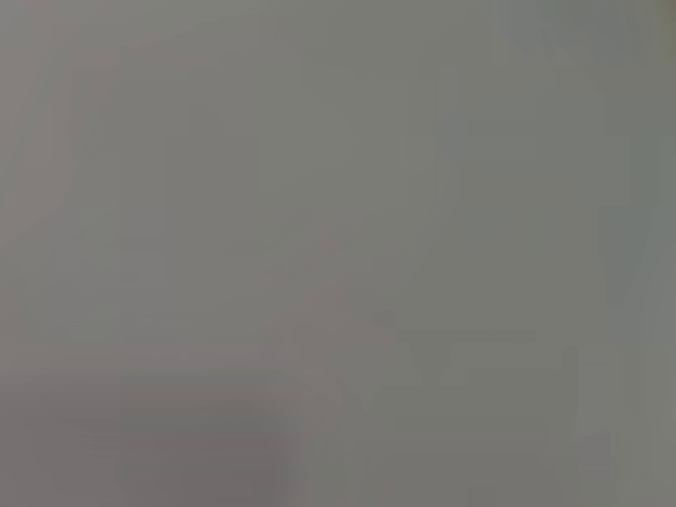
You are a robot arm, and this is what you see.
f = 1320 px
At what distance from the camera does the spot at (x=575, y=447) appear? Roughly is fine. The spot at (x=575, y=447) sits about 37 centimeters away.
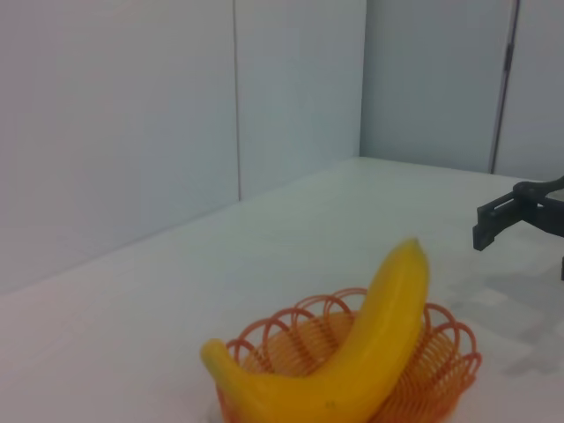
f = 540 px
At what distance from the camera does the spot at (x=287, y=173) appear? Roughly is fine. The spot at (x=287, y=173) sits about 86 centimeters away.
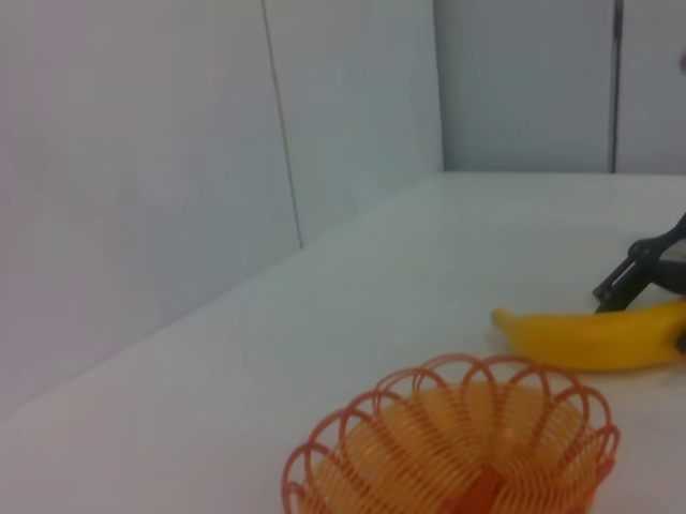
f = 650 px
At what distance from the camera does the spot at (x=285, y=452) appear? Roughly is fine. The spot at (x=285, y=452) sits about 40 centimeters away.
